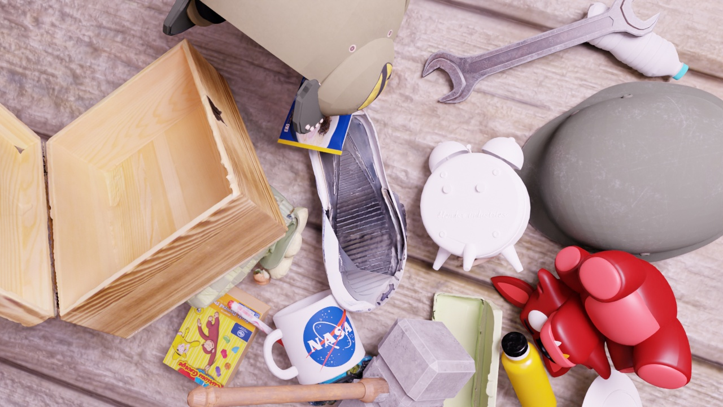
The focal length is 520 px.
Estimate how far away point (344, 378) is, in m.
0.669
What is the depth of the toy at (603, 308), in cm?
59.0
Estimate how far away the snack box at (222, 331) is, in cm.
70.2
